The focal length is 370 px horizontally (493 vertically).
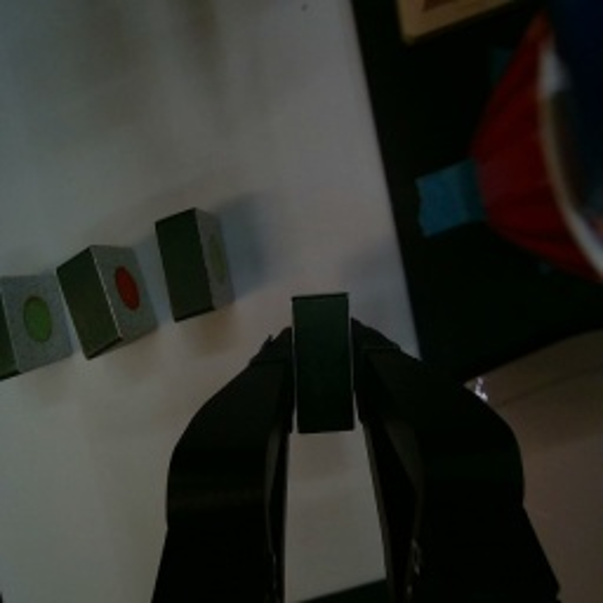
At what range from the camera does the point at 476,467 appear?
0.07 meters

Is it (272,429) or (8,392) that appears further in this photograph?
(8,392)

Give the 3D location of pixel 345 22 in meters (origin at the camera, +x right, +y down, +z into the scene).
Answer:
(0.021, -0.108, 0.189)

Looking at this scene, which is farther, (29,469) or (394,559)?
(29,469)

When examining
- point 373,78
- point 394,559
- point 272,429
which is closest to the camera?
point 272,429

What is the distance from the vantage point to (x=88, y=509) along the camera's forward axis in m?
0.22

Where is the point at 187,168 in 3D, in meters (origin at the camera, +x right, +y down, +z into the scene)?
(-0.063, -0.055, 0.200)

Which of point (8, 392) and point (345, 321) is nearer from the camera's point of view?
point (345, 321)

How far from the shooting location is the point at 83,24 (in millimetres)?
199

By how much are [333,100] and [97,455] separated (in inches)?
7.97

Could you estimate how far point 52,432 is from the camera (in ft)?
0.71

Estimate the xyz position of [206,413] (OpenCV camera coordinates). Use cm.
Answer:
(-2.3, 1.9, 8.6)

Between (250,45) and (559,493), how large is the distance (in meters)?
0.24

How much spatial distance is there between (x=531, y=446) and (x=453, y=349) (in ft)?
0.19

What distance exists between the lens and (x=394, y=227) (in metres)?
0.19

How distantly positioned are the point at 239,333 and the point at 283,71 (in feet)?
0.35

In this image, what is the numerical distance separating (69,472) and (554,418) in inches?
10.88

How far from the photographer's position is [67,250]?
0.682ft

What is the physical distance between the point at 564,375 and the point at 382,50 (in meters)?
0.16

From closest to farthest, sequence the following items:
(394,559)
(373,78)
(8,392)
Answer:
(394,559), (373,78), (8,392)

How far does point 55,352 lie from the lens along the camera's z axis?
0.21m

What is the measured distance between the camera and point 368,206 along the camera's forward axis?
194mm

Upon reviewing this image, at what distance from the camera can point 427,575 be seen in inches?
2.84
